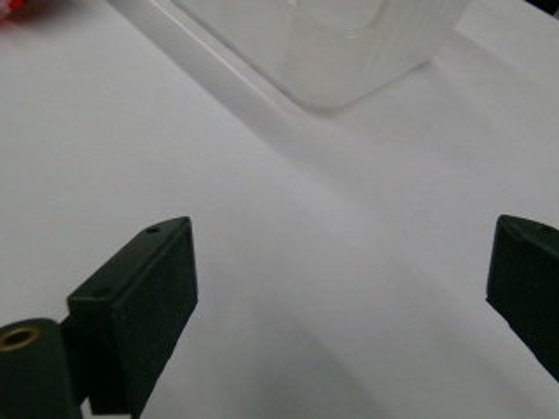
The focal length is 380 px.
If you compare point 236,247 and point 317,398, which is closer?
point 317,398

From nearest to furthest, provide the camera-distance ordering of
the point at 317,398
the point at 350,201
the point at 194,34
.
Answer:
the point at 317,398
the point at 350,201
the point at 194,34

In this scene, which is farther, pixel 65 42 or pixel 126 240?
pixel 65 42

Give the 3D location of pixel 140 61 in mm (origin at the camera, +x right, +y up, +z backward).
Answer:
(-75, 80, -212)

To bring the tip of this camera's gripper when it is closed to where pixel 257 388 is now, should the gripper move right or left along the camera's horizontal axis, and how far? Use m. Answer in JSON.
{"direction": "left", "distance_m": 0.025}

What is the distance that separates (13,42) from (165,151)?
0.350 feet

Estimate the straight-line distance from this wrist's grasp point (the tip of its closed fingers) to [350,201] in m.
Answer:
0.069

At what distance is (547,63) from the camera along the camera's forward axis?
28.9cm

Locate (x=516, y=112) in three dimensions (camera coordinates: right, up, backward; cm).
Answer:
(16.0, 6.5, -24.3)

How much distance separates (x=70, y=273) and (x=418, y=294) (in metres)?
0.133

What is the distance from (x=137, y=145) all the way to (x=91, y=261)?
0.059 metres

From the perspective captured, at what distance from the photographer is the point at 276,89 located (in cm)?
21.6

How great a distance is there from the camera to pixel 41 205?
154 millimetres

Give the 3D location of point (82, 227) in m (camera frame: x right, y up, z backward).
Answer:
(-0.075, -0.007, -0.151)

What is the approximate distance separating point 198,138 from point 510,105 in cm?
20.9

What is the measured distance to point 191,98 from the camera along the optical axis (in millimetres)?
201

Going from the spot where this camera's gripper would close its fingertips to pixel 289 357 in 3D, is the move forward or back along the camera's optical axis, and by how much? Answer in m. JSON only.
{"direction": "forward", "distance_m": 0.022}

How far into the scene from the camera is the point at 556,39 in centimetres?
31.8

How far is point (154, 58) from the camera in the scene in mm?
216

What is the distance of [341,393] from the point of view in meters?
0.128

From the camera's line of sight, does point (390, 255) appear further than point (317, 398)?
Yes

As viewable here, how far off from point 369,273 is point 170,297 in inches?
3.79

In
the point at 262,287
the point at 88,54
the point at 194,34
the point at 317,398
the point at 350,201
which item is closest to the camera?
the point at 317,398

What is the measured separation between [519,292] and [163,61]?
0.672 ft

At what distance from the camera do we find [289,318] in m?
0.141

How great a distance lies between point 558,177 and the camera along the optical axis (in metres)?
0.212

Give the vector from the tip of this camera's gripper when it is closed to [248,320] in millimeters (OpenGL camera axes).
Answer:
(-28, -34, -28)
